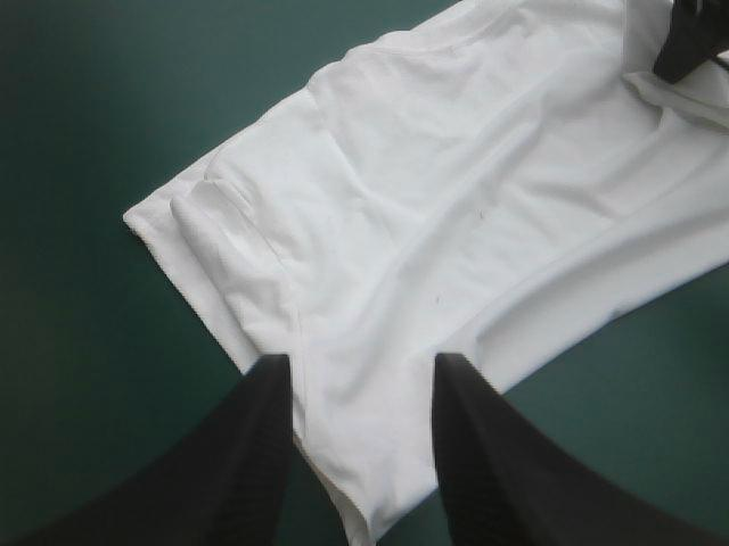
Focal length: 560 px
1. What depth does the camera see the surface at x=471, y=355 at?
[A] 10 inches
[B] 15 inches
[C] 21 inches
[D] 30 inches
[B]
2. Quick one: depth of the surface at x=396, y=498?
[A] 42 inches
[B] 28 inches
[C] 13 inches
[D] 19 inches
[C]
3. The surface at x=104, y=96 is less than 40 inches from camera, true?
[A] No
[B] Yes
[B]
